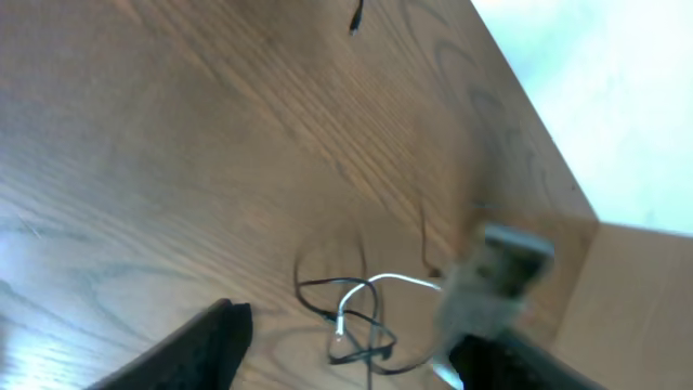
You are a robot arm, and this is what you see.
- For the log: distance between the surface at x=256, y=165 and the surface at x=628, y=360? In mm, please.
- 947 mm.
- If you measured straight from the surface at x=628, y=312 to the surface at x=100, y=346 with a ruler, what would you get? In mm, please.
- 1056 mm.
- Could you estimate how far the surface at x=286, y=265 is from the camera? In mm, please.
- 424 mm.
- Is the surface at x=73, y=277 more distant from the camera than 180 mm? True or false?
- True.
